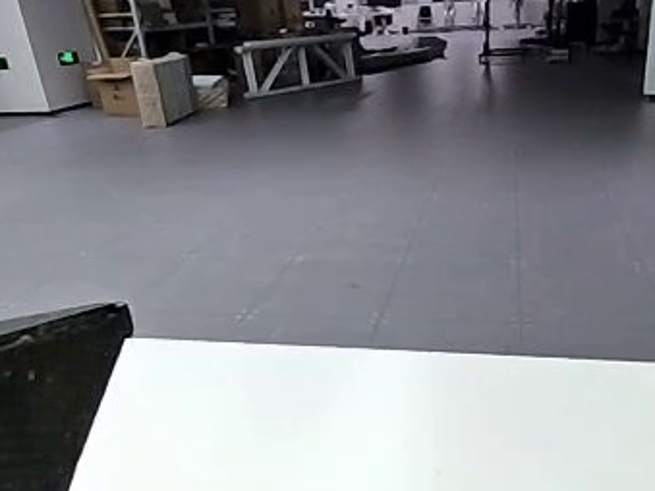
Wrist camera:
1. Depth of pixel [607, 375] from the viewer? Answer in m. Answer in a sentence.
I'd say 0.421 metres.
2. Along the viewing direction, how far away is pixel [172, 348]? Answer in m. Answer in a sentence.
It's about 0.548 metres away.
3. Which is nearer to us in this shot, pixel [377, 393] or pixel [512, 451]? Tell me briefly.
Should be pixel [512, 451].
4. What's the distance to pixel [420, 486] from the camera position? Answer in m. Answer in a sentence.
It's 0.352 metres away.
5. If you measured from the camera, would pixel [456, 391] or pixel [95, 323] be closer? Answer in a sentence.
Pixel [95, 323] is closest.
6. How far does pixel [377, 393] sit from pixel [456, 391]? Answer in m. Tell me briefly.
Straight line: 0.061 metres.
7. Can you measure pixel [95, 323] to pixel [172, 348]? Answer in m. Answer in a sentence.
It's about 0.471 metres.
